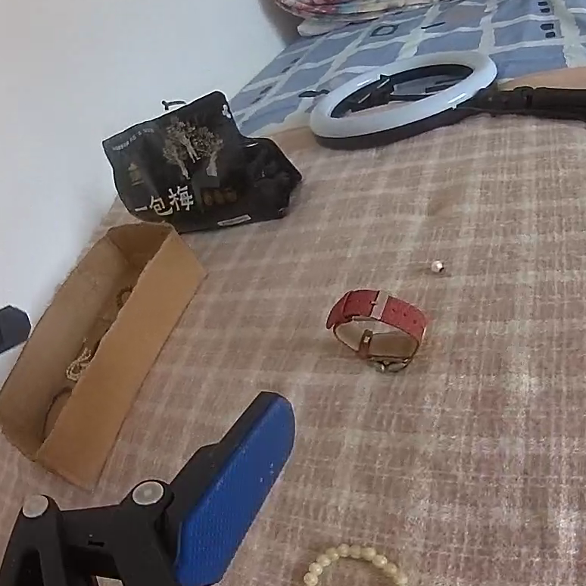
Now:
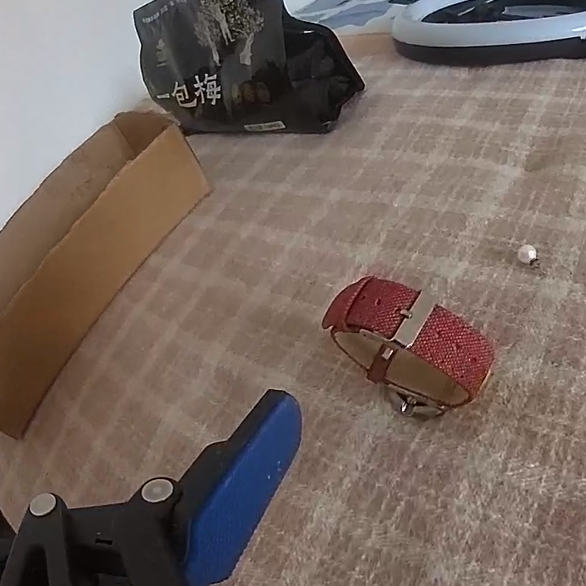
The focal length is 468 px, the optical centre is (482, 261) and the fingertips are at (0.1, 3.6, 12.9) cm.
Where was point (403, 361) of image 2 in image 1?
[377, 340]
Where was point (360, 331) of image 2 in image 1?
[352, 319]
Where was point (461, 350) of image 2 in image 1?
[406, 316]
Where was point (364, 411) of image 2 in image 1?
[360, 376]
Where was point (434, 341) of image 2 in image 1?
[392, 314]
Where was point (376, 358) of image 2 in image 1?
[361, 343]
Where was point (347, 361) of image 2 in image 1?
[343, 351]
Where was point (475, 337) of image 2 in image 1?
[414, 309]
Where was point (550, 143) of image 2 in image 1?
[441, 193]
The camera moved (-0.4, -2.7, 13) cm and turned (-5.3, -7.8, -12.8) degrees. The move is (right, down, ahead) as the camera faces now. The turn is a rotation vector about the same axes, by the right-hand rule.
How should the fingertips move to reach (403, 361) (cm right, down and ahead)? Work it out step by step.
Match in image 1: (377, 340)
Lens distortion: small
Corrected for the turn = (377, 340) rotated by (5.3, 7.8, 12.8) degrees = (433, 278)
Parallax in y = 278 - 361 = -83 px
Pixels from centre = 278 - 261 = 17 px
Depth = (focal length * move down - pixels from centre * move ahead) / parallax = (468 * (-2.7) - 17 * 13) / (-83) = (-1263.6 - 221) / (-83) = -1484.6 / (-83) = 17.9 cm
Right of the camera = (x - centre x) * depth / focal length = (403 - 482) * 17.9 / 468 = -3.0 cm
Down from the camera = (y - centre y) * depth / focal length = (361 - 261) * 17.9 / 468 = 3.8 cm
Offset = (right, down, depth) - fingertips = (-3.0, 3.8, 17.9) - (0.1, 3.6, 12.9) = (-3.1, 0.2, 5.0) cm
Between the fingers? no
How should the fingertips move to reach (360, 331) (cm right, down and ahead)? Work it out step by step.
Match in image 1: (352, 319)
Lens distortion: small
Corrected for the turn = (352, 319) rotated by (5.3, 7.8, 12.8) degrees = (414, 252)
Parallax in y = 252 - 331 = -79 px
Pixels from centre = 252 - 261 = -9 px
Depth = (focal length * move down - pixels from centre * move ahead) / parallax = (468 * (-2.7) - (-9) * 13) / (-79) = (-1263.6 - (-117)) / (-79) = -1146.6 / (-79) = 14.5 cm
Right of the camera ≈ -3.9 cm
Down from the camera ≈ 2.2 cm
Offset = (right, down, depth) - fingertips = (-3.9, 2.2, 14.5) - (0.1, 3.6, 12.9) = (-4.0, -1.4, 1.6) cm
Between the fingers? no
